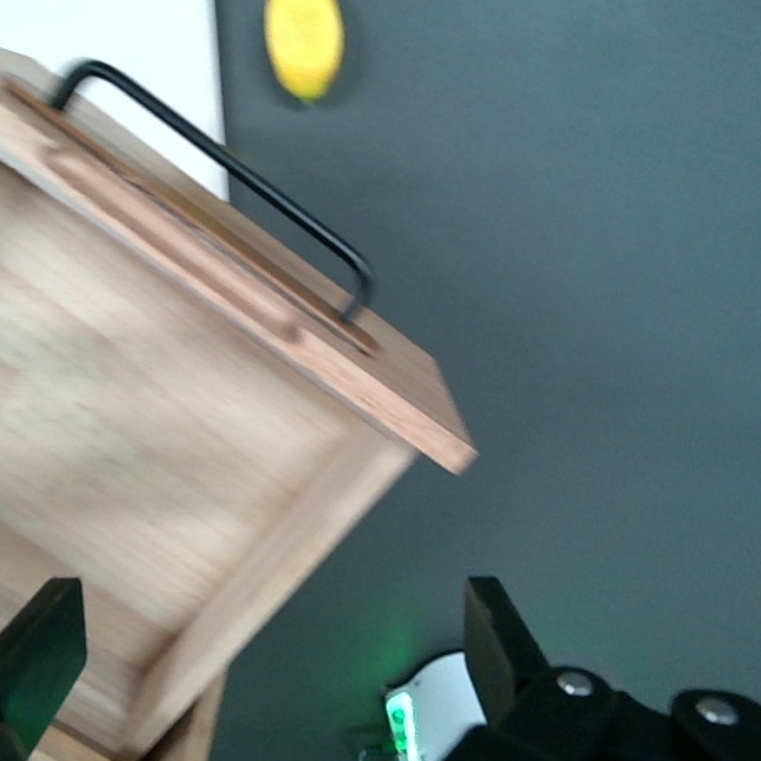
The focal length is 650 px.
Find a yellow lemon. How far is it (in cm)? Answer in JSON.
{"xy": [303, 17], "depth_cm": 46.2}
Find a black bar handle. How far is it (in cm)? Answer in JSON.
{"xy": [89, 68], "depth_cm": 28.2}
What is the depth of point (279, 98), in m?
0.518
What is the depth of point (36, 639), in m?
0.118
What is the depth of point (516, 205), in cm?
53.7
